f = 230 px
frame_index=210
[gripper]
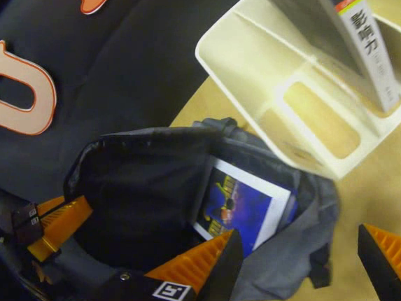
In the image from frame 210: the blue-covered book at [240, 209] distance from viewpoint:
336 millimeters
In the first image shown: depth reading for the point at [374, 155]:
216 millimeters
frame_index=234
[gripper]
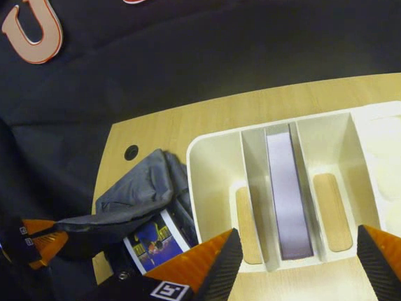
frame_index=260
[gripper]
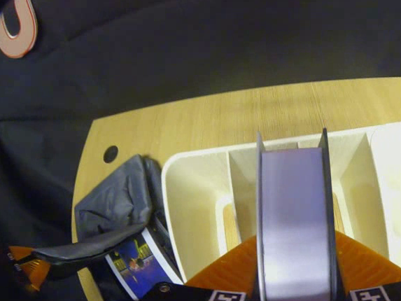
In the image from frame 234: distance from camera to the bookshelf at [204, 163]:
383 millimeters
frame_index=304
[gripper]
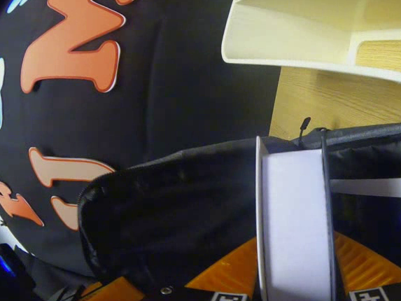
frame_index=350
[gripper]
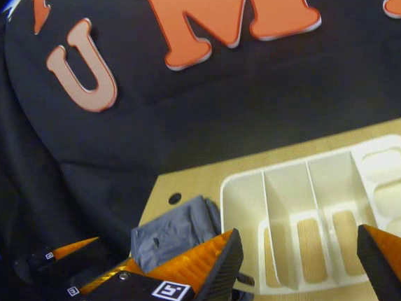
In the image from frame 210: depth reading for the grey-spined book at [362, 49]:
128 millimeters
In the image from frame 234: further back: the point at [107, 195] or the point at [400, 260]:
the point at [107, 195]
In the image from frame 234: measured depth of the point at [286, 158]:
225 millimeters
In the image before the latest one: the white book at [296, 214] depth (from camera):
103 millimeters
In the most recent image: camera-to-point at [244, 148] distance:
689 millimeters
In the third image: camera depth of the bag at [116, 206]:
456 millimeters
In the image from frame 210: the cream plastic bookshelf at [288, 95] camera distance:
361 millimeters
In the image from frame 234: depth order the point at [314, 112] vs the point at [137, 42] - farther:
the point at [314, 112]
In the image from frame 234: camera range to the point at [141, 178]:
544 millimeters
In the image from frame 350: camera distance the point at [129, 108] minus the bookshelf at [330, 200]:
209 millimeters
